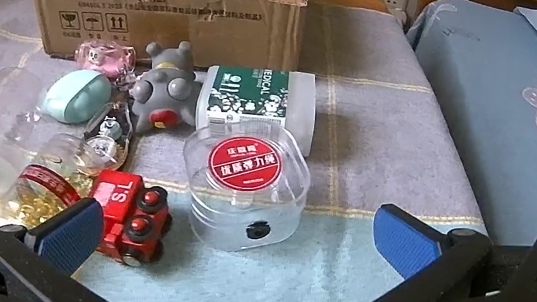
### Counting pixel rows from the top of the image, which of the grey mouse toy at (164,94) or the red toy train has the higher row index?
the red toy train

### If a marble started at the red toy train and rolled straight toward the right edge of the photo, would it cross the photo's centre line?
yes

